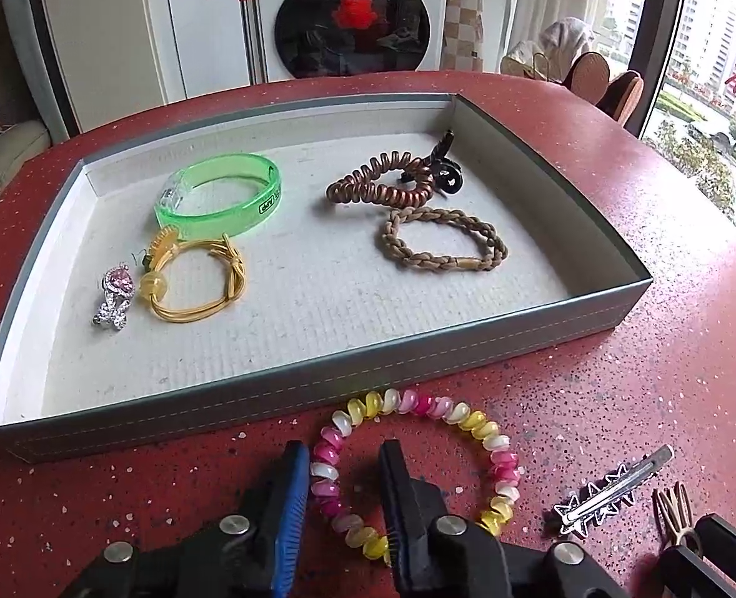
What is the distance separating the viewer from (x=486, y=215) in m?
0.216

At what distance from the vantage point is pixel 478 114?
0.830 feet

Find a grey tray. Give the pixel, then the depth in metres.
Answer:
(315, 373), 0.112 metres

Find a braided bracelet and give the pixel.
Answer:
(443,239)

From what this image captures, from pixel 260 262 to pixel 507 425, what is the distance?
131 mm

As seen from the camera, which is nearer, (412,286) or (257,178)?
(412,286)

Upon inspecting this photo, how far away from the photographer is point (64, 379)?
13.3 cm

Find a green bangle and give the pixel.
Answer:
[222,195]

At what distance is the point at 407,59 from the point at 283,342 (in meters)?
1.304

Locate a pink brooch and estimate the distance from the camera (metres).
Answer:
(115, 295), 0.150 metres

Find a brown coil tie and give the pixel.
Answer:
(381, 182)

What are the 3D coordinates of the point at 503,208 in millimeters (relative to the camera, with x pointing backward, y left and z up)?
(-223, -83, 57)

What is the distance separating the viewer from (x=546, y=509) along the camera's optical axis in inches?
4.42

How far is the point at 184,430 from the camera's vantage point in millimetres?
117

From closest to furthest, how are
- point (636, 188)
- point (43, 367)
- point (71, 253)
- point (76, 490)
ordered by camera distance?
point (76, 490), point (43, 367), point (71, 253), point (636, 188)

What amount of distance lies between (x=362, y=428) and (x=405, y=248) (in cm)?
8.6

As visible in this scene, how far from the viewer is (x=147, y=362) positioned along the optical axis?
0.141 metres

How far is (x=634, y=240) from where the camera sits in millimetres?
226

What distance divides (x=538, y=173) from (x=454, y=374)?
0.471ft

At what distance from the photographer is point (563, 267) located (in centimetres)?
19.3

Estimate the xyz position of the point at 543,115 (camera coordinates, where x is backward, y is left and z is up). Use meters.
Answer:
(-0.368, -0.196, 0.211)

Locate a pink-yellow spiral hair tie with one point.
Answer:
[465,420]

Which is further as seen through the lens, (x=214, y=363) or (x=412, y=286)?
(x=412, y=286)
